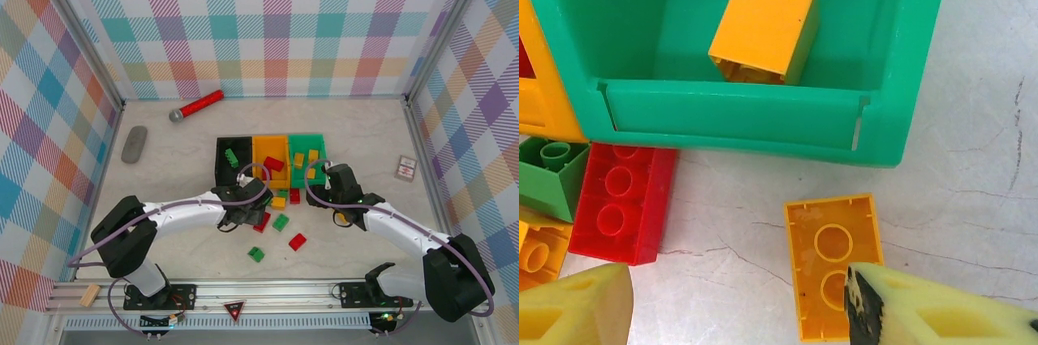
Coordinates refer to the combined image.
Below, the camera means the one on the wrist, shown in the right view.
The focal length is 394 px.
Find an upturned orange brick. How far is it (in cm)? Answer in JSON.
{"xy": [833, 267], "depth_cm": 13.7}
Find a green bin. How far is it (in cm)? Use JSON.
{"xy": [736, 119], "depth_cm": 13.9}
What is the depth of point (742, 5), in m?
0.153
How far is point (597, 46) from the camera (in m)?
0.145
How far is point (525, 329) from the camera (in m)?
0.072
